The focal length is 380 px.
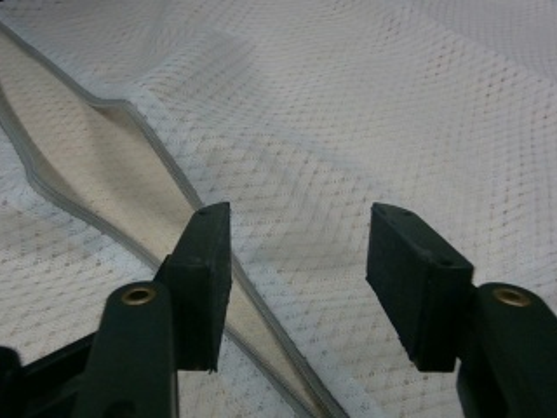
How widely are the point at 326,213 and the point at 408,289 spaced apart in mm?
90

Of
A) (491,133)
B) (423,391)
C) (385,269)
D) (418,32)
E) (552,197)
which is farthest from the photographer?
(418,32)

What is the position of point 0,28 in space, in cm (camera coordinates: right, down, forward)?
(-18.7, -12.2, 24.8)

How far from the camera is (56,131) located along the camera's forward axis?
199mm

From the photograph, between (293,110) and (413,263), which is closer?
(413,263)

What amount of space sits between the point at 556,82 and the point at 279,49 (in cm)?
16.7

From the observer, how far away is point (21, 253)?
0.503ft

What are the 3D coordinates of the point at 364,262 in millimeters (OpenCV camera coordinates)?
(37, 23, 165)

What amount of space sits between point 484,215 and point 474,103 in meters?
0.08

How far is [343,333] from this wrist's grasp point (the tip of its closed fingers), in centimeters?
5.5

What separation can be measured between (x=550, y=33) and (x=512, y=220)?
188mm

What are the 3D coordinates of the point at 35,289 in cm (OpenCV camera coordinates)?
(-9.6, 3.2, 14.6)

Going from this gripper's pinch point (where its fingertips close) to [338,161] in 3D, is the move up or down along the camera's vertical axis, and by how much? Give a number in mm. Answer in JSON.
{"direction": "up", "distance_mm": 30}

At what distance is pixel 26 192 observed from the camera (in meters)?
0.14

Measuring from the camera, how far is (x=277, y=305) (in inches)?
5.89

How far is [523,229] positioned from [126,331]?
7.16 inches

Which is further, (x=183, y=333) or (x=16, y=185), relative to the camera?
(x=16, y=185)

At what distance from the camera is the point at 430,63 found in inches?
9.67

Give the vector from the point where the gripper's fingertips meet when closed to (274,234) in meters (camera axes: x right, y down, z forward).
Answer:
(-0.007, 0.004, 0.049)

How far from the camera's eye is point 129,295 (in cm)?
6.9

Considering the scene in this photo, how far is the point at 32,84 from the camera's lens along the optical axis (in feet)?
0.72

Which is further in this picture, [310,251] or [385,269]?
[310,251]

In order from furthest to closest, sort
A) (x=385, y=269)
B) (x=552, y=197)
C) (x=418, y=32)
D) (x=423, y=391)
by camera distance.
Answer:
(x=418, y=32) > (x=552, y=197) > (x=423, y=391) > (x=385, y=269)

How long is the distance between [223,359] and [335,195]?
0.274 ft

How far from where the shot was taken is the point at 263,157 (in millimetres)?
166

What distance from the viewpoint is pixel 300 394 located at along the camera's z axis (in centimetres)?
13.4

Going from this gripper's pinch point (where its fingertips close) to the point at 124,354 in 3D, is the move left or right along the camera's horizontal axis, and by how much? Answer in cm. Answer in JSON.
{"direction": "left", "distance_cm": 2.8}
